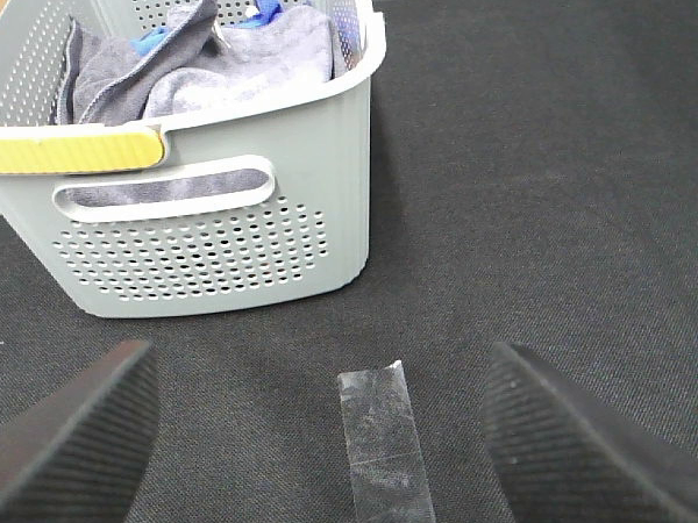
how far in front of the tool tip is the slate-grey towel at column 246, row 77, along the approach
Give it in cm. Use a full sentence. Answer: To be level with the slate-grey towel at column 246, row 77, the gripper must still advance 38.8 centimetres.
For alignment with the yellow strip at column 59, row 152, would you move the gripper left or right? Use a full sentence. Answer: To grasp the yellow strip at column 59, row 152, the jaws have to slide left.
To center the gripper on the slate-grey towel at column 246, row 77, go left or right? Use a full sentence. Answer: For alignment with the slate-grey towel at column 246, row 77, the direction of travel is left.
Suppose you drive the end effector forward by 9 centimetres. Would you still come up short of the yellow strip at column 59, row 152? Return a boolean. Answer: True
